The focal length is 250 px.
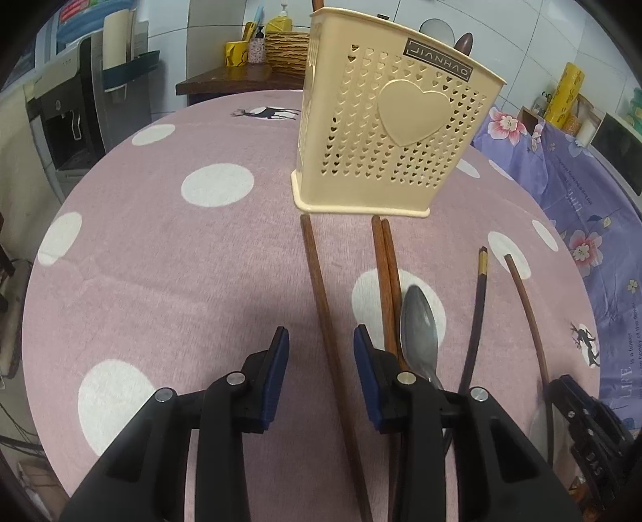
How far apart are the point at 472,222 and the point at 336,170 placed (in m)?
0.177

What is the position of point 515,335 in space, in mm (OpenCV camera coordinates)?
(171, 58, 161)

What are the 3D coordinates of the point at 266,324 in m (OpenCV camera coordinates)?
(-0.032, 0.032, 0.137)

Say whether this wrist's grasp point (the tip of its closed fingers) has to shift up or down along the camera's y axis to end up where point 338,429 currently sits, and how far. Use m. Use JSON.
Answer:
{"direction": "down", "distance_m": 0.048}

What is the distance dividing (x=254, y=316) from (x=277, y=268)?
0.122ft

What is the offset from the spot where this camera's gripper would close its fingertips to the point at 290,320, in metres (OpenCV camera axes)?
(-0.018, -0.005, 0.011)

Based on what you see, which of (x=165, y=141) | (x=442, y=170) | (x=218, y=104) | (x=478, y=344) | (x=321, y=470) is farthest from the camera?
(x=218, y=104)

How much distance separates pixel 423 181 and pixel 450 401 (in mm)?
176

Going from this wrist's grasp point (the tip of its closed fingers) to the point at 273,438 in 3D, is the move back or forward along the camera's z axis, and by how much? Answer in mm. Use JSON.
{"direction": "back", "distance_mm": 29}

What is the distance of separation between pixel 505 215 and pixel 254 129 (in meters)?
0.373

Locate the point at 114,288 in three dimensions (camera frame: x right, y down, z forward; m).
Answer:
(-0.145, 0.014, 0.127)

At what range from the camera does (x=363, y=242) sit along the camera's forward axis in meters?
0.189

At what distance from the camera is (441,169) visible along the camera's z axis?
0.178 metres

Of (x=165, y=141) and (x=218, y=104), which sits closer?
(x=165, y=141)

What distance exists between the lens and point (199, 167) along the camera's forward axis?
216 millimetres

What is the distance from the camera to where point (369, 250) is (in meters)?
0.185

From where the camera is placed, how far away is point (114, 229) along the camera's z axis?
6.06 inches

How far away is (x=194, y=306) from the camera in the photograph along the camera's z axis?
0.441 ft

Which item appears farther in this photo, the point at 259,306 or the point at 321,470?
the point at 259,306

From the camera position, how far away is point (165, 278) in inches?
5.53

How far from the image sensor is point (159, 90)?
50.8 cm

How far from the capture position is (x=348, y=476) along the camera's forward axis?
0.093 meters

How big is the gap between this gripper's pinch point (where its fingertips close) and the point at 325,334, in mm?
8

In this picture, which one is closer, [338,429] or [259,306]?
[338,429]

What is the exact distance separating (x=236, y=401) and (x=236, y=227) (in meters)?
0.138

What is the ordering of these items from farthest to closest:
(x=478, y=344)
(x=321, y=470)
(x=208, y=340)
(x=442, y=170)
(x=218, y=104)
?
(x=218, y=104)
(x=442, y=170)
(x=478, y=344)
(x=208, y=340)
(x=321, y=470)

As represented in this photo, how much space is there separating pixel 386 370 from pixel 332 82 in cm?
14.7
